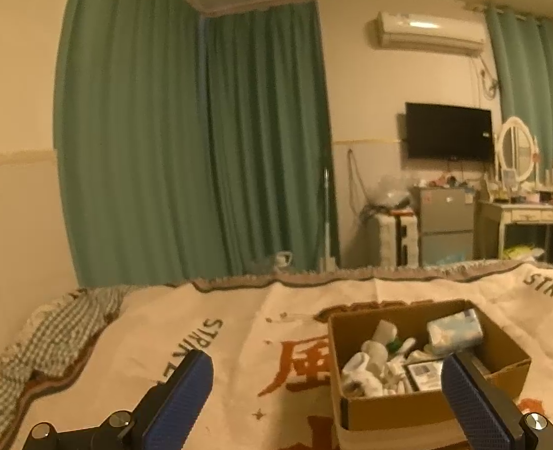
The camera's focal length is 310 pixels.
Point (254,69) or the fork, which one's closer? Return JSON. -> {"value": null}
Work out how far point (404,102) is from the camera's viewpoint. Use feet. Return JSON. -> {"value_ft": 6.8}
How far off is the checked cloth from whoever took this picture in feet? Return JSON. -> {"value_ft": 2.0}
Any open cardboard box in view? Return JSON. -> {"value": true}
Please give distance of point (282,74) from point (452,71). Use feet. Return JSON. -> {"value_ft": 4.3}
